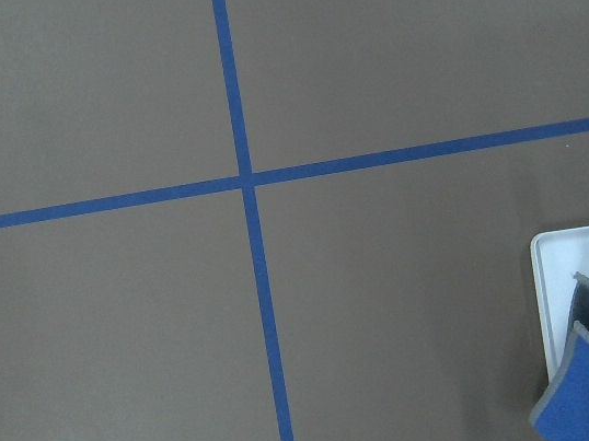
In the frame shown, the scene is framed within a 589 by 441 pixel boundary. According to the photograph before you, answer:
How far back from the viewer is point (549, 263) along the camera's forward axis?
0.383 metres

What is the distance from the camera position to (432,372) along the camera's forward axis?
1.275 ft

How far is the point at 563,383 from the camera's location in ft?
1.132

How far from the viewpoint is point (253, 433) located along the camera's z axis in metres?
0.394

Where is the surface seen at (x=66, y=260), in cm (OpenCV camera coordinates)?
(-18.0, 3.2, 40.1)

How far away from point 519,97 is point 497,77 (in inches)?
0.90

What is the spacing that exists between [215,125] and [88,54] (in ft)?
0.380

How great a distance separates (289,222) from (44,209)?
0.194 meters

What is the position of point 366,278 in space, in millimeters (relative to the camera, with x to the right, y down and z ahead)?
(55, 45, 391)

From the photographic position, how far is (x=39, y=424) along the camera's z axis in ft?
1.316

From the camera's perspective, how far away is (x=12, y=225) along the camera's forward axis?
40.3 cm

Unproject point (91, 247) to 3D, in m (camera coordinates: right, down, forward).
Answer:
(-0.160, 0.022, 0.400)

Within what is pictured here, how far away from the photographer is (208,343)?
39.6 cm

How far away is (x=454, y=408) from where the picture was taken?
38.8cm

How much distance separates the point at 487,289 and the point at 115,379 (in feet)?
0.972

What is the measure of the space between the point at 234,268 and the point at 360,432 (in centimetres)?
15.9

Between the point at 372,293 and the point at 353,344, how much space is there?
0.042m

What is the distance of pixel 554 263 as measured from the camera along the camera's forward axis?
0.383 meters
